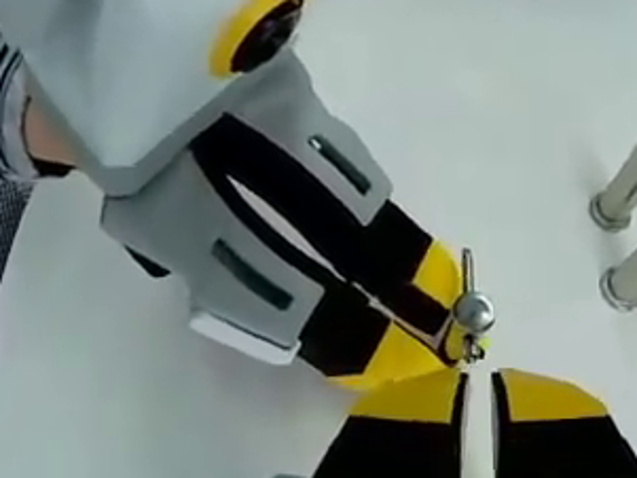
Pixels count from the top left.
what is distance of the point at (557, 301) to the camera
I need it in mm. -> It's 186 millimetres away.
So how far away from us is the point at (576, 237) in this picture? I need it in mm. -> The point at (576, 237) sits about 204 millimetres away.
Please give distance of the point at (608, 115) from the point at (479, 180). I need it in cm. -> It's about 12.9 centimetres.
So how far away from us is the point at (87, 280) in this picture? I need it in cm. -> It's roughly 20.0 centimetres from the lens.
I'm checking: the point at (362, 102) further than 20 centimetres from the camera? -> yes
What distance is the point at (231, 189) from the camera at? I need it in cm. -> Its depth is about 13.3 centimetres.
